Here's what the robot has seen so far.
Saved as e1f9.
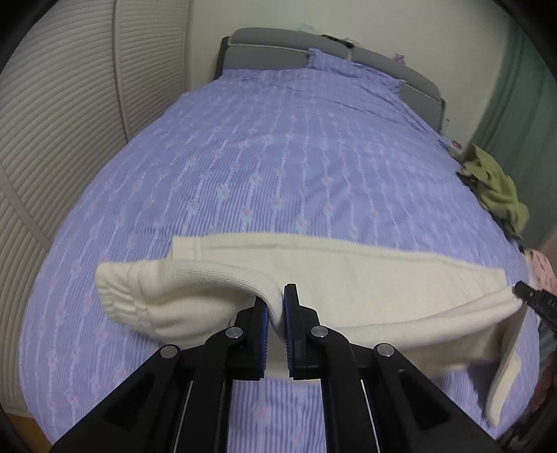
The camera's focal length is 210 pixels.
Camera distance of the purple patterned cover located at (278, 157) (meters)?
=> 0.478
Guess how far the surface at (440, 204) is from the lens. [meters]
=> 0.495
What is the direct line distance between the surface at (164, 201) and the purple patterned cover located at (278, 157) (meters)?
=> 0.275
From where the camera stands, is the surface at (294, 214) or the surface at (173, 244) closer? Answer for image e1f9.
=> surface at (173, 244)
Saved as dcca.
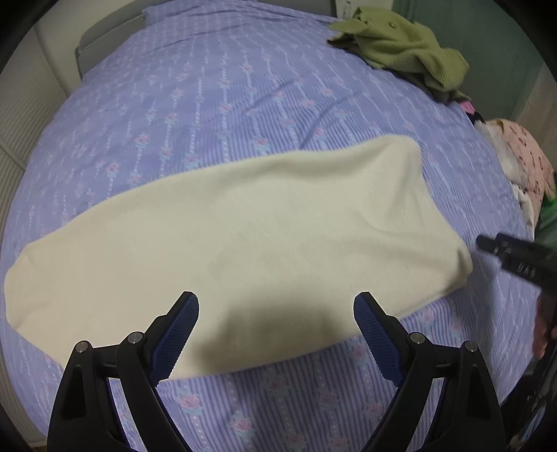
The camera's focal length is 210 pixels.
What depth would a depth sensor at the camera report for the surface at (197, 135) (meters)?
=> 0.294
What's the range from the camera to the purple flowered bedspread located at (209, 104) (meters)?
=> 0.323
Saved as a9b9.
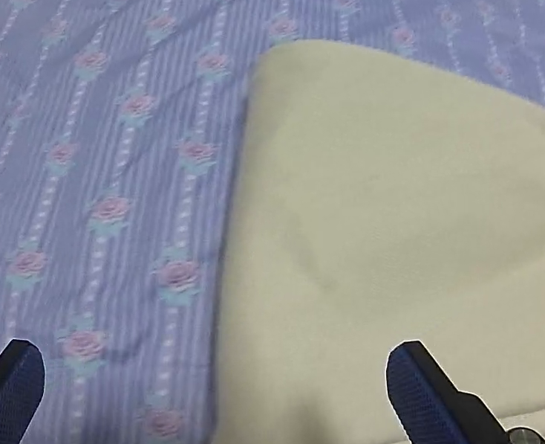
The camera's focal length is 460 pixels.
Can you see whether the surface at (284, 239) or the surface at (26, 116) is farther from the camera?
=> surface at (26, 116)
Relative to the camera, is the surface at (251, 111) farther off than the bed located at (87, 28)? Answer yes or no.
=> no
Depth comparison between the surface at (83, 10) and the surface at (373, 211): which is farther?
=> surface at (83, 10)
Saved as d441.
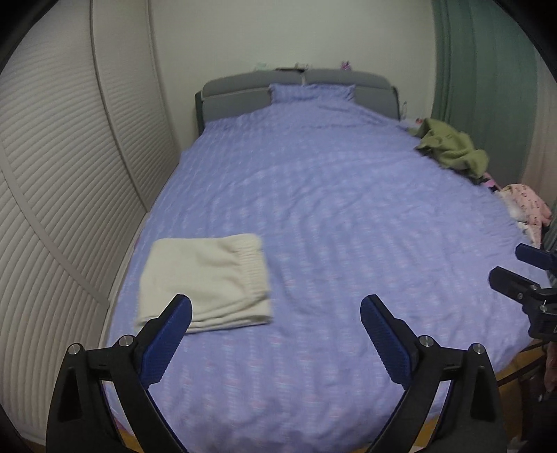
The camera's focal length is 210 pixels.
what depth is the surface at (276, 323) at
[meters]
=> 0.422
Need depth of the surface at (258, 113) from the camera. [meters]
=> 1.339
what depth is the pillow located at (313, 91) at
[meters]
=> 1.418
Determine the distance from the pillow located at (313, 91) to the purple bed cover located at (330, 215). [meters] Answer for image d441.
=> 1.373
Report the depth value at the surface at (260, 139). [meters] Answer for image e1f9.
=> 0.524
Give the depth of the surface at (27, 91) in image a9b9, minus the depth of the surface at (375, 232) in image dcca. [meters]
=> 0.071
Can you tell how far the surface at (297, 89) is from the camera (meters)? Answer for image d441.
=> 1.422
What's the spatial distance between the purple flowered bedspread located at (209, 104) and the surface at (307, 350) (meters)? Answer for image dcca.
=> 0.407
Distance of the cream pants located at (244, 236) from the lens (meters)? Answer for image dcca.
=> 0.232
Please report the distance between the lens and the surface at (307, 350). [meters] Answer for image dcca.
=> 0.193
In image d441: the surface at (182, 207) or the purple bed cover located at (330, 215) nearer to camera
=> purple bed cover located at (330, 215)
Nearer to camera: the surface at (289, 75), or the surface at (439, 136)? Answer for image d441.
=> surface at (439, 136)
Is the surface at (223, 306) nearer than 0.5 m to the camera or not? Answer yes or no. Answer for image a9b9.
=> yes
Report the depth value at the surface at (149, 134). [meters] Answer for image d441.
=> 1.446
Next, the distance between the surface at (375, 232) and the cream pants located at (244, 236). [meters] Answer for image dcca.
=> 0.153
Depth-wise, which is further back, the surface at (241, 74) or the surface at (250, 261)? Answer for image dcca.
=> surface at (241, 74)
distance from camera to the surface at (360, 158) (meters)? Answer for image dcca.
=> 0.274
